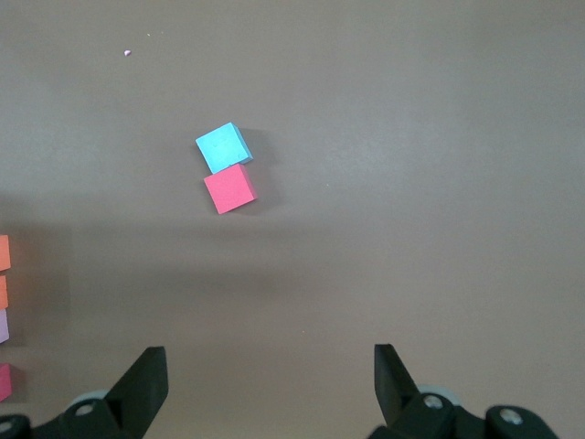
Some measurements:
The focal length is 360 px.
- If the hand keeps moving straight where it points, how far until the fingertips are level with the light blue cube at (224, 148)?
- About 0.386m.
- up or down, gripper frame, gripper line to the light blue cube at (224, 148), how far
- Up by 0.125m.
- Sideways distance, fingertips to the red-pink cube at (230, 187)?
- Left by 0.083m.
